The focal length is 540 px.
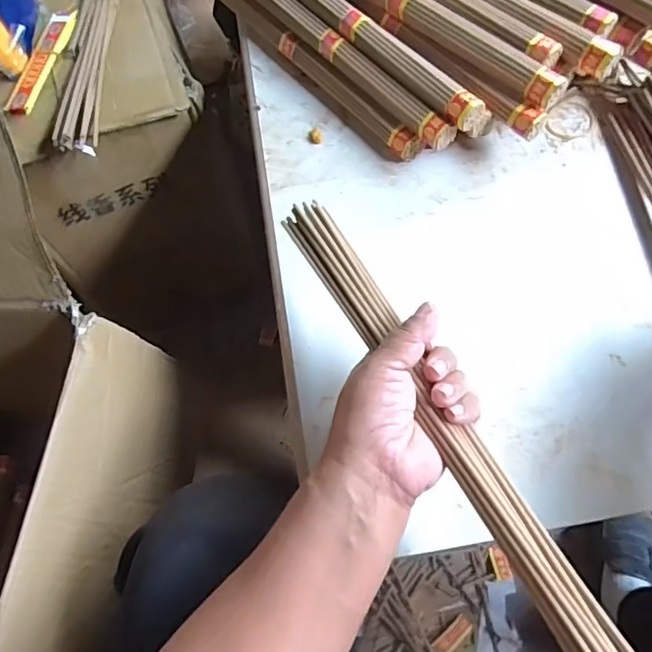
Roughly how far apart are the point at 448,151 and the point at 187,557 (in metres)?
0.383

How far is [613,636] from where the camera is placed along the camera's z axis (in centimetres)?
26.3

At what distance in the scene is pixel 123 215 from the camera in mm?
688

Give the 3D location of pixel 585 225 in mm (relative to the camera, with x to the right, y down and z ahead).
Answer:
(215, -84, 445)

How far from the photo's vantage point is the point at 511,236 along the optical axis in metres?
0.446

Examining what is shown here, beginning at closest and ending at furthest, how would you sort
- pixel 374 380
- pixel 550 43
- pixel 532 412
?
pixel 374 380, pixel 532 412, pixel 550 43

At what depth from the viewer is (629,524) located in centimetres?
72.1

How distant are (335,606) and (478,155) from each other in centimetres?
37.5

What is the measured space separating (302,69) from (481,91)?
0.581 ft

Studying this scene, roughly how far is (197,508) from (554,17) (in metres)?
0.470

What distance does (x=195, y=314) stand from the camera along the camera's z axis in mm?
911

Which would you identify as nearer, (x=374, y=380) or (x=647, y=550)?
(x=374, y=380)

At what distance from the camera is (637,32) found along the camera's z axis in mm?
435

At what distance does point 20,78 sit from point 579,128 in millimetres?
565

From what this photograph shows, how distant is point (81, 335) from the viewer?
444mm

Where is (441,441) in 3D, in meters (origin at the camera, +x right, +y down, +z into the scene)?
(0.064, 0.064, 0.305)

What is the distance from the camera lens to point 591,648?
10.15 inches

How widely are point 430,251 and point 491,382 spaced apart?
117 mm

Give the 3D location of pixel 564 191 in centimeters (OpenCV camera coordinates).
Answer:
(20.4, -11.6, 45.8)

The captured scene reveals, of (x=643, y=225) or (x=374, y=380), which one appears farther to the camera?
(x=643, y=225)

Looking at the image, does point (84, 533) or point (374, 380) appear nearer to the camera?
point (374, 380)

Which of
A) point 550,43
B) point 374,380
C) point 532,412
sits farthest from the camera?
point 550,43

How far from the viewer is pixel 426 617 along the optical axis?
71.4 centimetres
